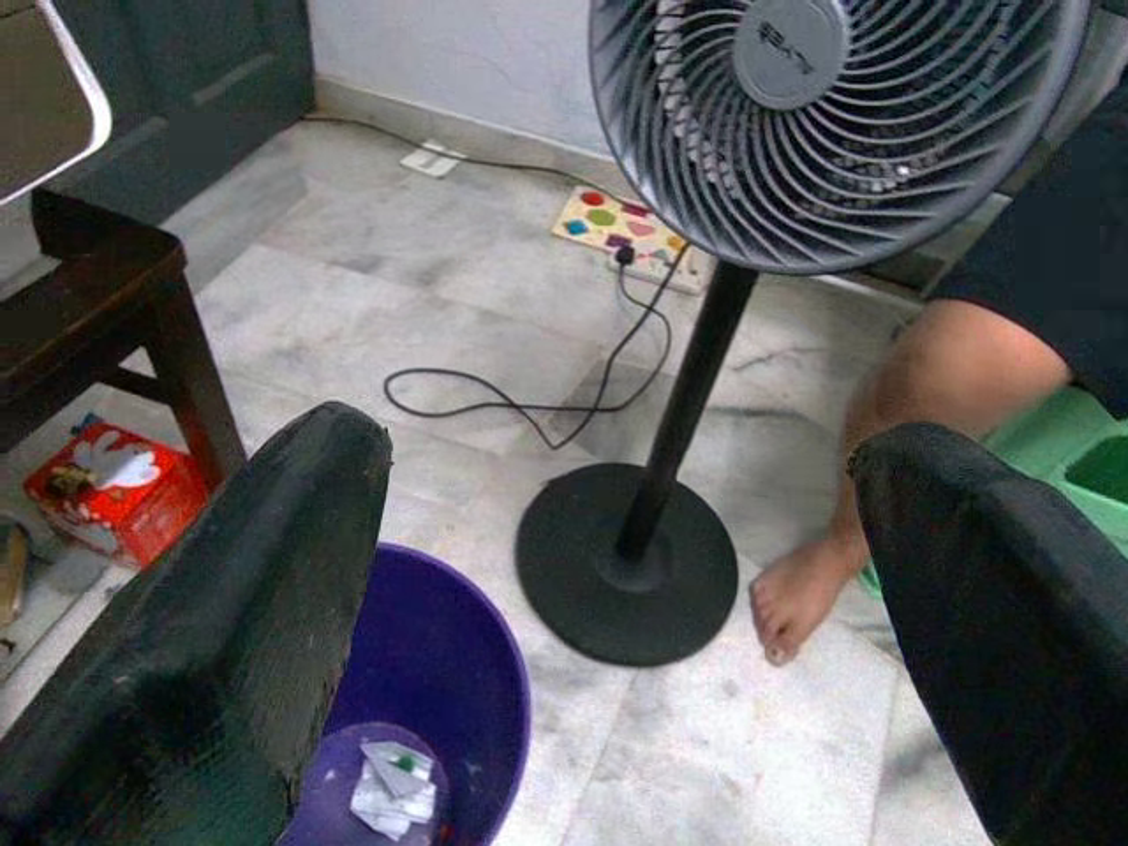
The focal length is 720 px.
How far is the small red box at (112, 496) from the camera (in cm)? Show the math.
Physical size ≈ 14.0 cm
Opposite edges: (74, 536), (163, 446)
Size in the image = √((163 - 74)² + (536 - 446)²) = 127 px
Depth = focal length × physical size / size in the image = 720 × 14.0 / 127 = 79.4 cm
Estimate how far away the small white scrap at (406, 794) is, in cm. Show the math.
Physical size ≈ 8.1 cm
Opposite edges: (356, 784), (435, 800)
Size in the image = √((435 - 356)² + (800 - 784)²) = 81 px
Depth = focal length × physical size / size in the image = 720 × 8.1 / 81 = 72.0 cm
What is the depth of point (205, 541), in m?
0.07
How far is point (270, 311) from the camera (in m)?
1.15
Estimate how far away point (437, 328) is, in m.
1.18
